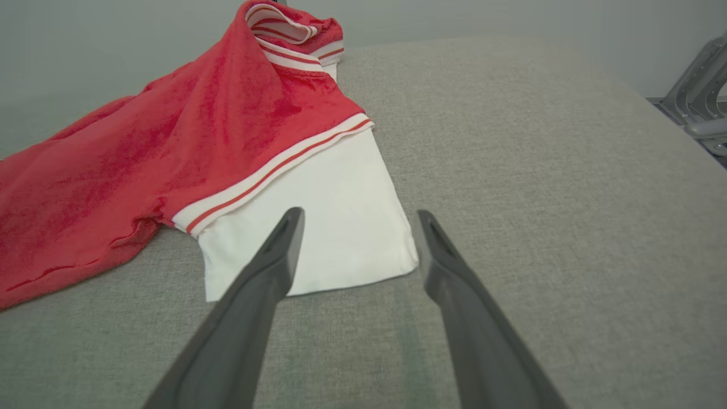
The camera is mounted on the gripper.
How far is point x=577, y=192 from where the picture was taken? Answer: 18.3 cm
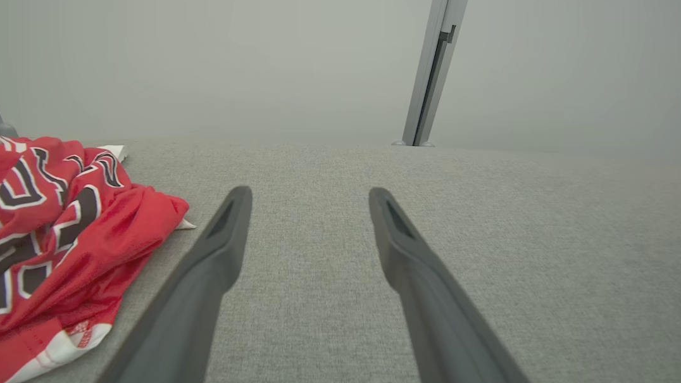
How far is point x=624, y=257 from where the picture was taken? Answer: 27.9 cm
